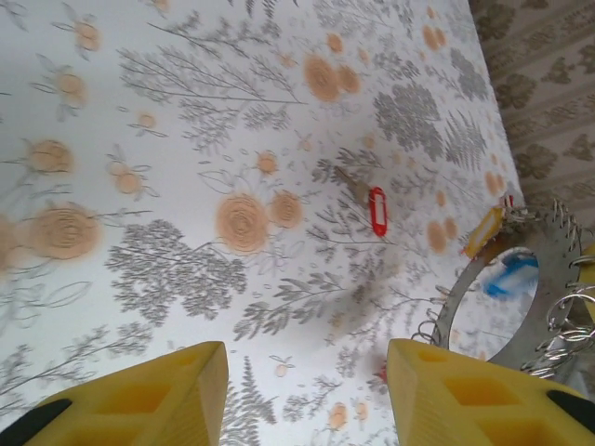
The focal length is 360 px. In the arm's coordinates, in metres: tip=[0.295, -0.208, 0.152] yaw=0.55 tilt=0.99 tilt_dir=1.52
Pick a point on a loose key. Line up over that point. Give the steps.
Loose key: pixel (372, 204)
Going straight down, the gripper lands at: (138, 348)
Gap right in the image ~ 0.201 m
Gap up in the image ~ 0.128 m
Image right, in the arm's axes = (cos(yaw), sin(yaw)) = (cos(0.55), sin(0.55)) = (0.853, 0.523)
Image up, in the arm's axes = (-sin(yaw), cos(yaw)) = (-0.523, 0.853)
Move = gap right * image right + gap up * image up = 0.201 * (0.853, 0.523) + 0.128 * (-0.523, 0.853) = (0.105, 0.214) m
New position = tip + move = (0.295, -0.208) + (0.105, 0.214) = (0.400, 0.006) m
Distance to move = sqrt(0.105**2 + 0.214**2) = 0.238 m
Already lined up (within 0.02 m)? 0.238 >= 0.02, so no
